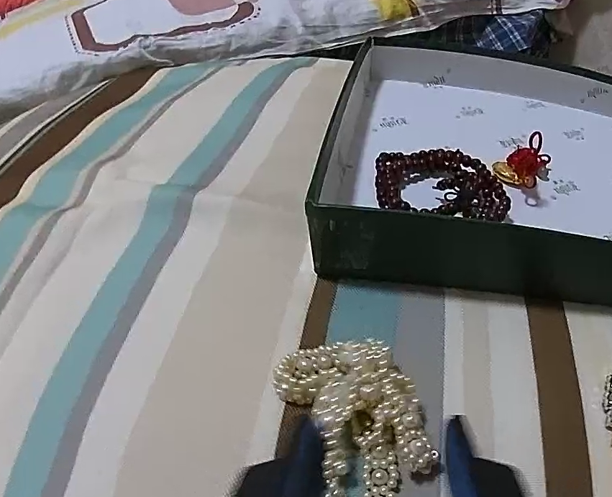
1. What's the front-to-back distance from the point at (332,331) to the point at (546,3), relative to the camera? Tell me briefly.
It's 56.2cm farther away.
2. I want to know how far the point at (451,36) is from the camera. Tell me briefly.
69.4cm, roughly.
3. Need to know the nearer one: the point at (100,142) or the point at (583,406). Tell me briefly.
The closer one is the point at (583,406).
4. quick q: the point at (509,368) farther from cam than the point at (210,72)? (yes/no)
No.
5. Using depth, how far is the point at (451,36) from the point at (546,3)? Tell me briefly.
About 26.5cm, straight-line.
